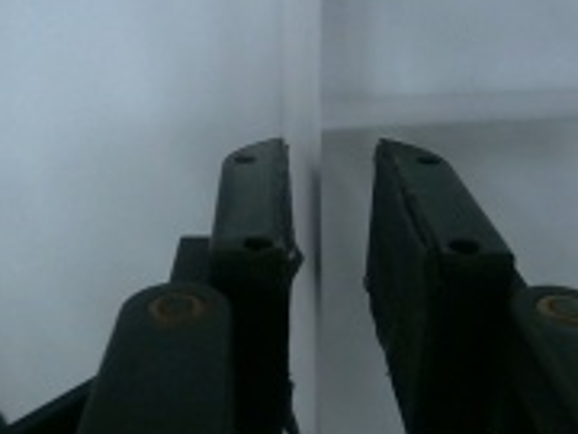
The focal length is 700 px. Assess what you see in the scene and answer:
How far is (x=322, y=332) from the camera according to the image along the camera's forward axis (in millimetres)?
132

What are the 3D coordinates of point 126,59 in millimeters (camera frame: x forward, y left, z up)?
(119, 28, 27)

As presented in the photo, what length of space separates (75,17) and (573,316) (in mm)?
90

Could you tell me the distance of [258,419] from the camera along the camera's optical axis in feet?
0.25

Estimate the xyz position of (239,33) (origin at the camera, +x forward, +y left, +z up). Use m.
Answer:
(0.121, 0.009, 0.032)

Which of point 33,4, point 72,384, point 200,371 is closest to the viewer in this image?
point 200,371

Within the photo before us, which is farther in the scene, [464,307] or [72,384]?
[72,384]

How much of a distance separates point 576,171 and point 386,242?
0.221 ft

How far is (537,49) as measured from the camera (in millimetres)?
131

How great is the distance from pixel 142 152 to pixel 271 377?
0.200 feet

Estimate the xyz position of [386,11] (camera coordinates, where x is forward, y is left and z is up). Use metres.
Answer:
(0.124, -0.018, 0.037)

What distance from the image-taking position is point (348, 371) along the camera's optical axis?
0.466 feet

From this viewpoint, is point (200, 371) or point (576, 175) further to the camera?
point (576, 175)

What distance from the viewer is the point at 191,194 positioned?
0.13 metres

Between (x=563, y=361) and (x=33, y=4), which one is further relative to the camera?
(x=33, y=4)

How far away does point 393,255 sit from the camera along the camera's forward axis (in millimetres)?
89

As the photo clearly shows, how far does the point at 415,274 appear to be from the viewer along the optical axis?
7.9cm

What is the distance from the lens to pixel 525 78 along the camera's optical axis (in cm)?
13.3

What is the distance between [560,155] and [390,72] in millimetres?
39

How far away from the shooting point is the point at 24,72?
11.7 cm

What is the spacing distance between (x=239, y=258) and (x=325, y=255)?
52 mm

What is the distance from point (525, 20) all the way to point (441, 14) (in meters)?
0.02

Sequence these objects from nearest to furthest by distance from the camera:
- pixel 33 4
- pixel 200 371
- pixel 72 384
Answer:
pixel 200 371 < pixel 33 4 < pixel 72 384
